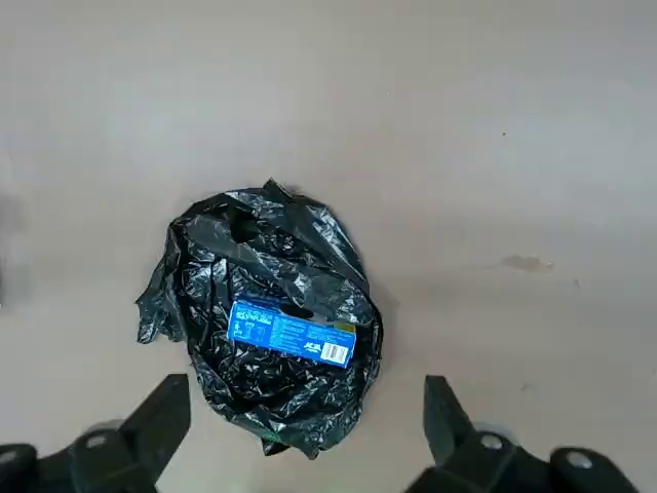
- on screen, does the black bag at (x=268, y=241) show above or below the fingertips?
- above
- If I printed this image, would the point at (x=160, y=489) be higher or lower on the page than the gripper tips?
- lower
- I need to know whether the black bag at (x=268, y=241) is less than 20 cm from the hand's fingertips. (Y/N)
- N
